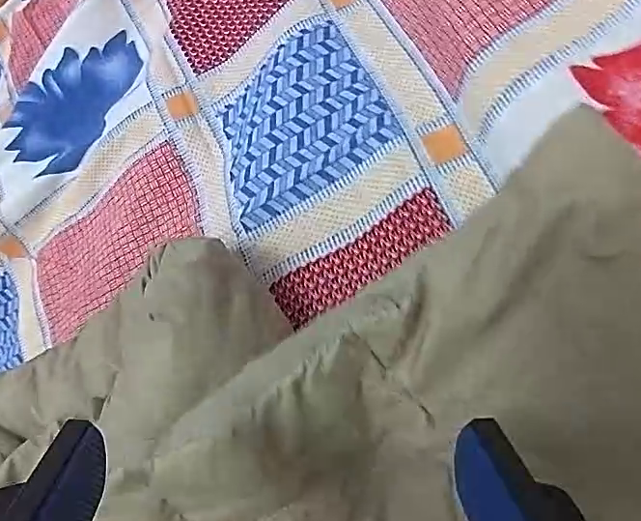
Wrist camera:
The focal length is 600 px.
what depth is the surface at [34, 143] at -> 402 mm
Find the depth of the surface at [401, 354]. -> 170 mm
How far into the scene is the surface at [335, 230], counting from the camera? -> 284 mm
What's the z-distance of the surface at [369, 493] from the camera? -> 172 mm
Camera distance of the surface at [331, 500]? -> 175 mm
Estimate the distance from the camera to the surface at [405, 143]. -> 279 mm
